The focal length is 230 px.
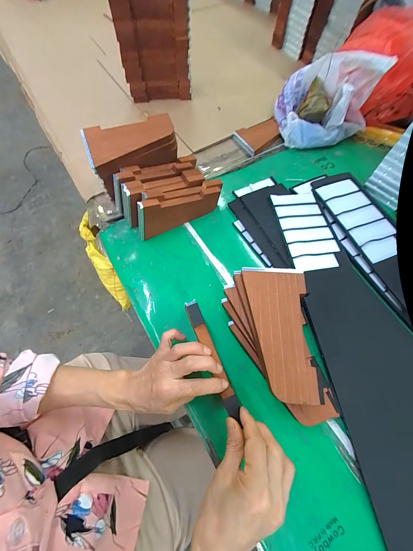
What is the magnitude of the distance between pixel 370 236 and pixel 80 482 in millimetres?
572

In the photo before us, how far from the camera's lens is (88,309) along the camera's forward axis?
1.066 metres

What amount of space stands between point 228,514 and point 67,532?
204mm

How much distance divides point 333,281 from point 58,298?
117.6 cm

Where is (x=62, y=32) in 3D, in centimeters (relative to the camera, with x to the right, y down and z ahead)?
(-49.2, -82.9, 77.6)

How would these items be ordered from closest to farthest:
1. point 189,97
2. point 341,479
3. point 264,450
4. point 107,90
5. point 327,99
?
1. point 264,450
2. point 341,479
3. point 327,99
4. point 189,97
5. point 107,90

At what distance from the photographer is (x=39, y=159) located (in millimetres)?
1465

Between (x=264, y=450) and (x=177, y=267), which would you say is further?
(x=177, y=267)

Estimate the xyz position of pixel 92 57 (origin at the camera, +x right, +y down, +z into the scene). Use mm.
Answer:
(-350, -663, 696)

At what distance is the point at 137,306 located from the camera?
1.208 feet

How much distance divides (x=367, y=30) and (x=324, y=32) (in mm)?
142

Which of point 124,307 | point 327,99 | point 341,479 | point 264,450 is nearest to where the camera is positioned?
point 264,450

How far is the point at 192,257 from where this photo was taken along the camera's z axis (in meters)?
0.411

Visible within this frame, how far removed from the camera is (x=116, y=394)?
0.290m

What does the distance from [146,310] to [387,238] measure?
448 millimetres

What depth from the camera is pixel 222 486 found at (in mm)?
209

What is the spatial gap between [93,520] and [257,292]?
0.337 m

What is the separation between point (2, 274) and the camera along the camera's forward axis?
45.67 inches

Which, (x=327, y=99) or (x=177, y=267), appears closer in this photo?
(x=177, y=267)

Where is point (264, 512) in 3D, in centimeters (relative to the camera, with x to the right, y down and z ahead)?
(4.7, 19.1, 18.6)

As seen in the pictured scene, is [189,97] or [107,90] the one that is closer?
[189,97]

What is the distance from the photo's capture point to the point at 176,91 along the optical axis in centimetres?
59.4

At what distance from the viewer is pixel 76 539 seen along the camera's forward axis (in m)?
0.257
